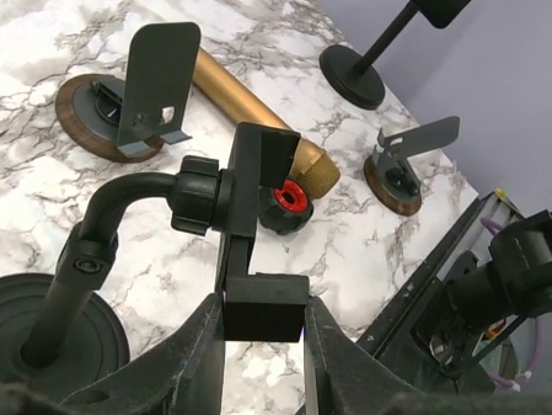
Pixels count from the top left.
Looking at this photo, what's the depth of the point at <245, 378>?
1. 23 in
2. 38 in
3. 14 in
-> 3. 14 in
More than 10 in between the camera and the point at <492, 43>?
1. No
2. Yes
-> 2. Yes
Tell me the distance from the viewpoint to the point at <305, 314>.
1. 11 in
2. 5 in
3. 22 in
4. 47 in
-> 2. 5 in
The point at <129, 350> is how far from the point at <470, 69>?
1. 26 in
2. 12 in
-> 1. 26 in
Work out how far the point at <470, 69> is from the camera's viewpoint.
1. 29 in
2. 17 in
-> 1. 29 in
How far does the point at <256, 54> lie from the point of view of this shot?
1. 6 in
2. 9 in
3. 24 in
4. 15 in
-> 3. 24 in
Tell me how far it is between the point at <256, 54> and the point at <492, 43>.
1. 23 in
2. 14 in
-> 2. 14 in
